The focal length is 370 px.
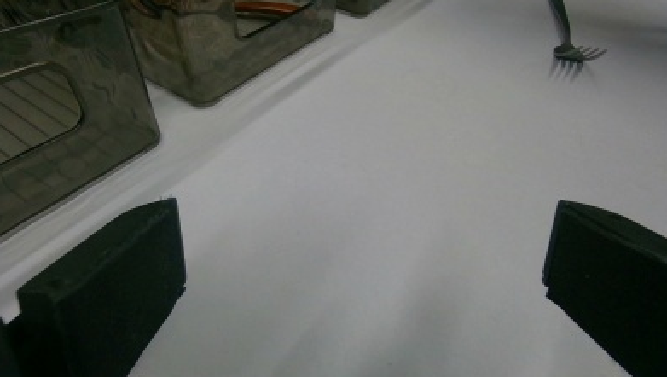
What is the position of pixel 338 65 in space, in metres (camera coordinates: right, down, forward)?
(0.004, -0.093, 0.279)

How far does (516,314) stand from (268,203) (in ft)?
0.400

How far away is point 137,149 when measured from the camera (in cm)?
19.6

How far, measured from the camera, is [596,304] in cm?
7.0

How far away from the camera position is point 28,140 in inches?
7.78

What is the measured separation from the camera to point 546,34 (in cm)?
33.8

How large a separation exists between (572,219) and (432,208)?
0.383 ft

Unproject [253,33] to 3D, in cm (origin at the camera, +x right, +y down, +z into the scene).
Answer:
(-5.1, -9.9, 23.5)

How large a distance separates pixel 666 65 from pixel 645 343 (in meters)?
0.362

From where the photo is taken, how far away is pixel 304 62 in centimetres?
27.9

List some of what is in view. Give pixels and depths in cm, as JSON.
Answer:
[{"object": "fork", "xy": [560, 14], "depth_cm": 36.3}]

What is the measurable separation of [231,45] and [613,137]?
250 millimetres

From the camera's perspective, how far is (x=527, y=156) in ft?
0.730

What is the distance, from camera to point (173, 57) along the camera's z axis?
21.2 cm

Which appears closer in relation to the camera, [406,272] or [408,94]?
[406,272]

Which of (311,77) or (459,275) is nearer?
(459,275)

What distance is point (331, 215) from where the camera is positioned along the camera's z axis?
18.3 cm

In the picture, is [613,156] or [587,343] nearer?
[587,343]
